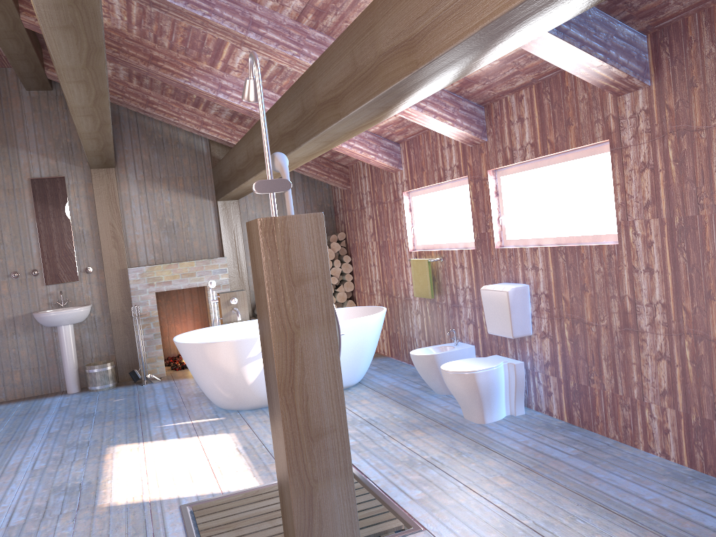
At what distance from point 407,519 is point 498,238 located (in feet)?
7.73

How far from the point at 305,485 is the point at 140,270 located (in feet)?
17.5

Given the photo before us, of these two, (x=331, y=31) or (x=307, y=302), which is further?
(x=331, y=31)

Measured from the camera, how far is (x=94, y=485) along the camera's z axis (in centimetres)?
389

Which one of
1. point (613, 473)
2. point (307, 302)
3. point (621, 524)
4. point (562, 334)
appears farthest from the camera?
point (562, 334)

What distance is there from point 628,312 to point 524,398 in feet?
4.31

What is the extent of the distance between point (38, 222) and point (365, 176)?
12.1ft

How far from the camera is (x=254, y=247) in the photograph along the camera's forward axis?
2.43m

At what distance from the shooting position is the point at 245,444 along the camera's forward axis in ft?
14.4

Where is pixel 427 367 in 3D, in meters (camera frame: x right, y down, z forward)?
(0.56, 0.79, 4.97)

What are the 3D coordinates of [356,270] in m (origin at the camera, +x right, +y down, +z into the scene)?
(-0.02, 0.03, 7.63)

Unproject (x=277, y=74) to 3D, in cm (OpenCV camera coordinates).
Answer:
(-67, -160, 511)

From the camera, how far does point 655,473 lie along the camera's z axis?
3.17m

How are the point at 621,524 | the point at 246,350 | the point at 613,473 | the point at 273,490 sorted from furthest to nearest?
the point at 246,350
the point at 273,490
the point at 613,473
the point at 621,524

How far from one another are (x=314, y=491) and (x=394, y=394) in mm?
2934

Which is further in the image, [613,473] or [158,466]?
[158,466]

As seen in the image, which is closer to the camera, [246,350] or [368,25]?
[368,25]

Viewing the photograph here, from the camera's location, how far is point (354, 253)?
7623mm

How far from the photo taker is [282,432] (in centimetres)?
236

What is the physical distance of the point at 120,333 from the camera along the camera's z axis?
7.15m

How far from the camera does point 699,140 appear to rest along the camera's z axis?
289cm

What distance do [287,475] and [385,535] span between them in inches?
29.8

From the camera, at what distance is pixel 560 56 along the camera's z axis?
3079 millimetres
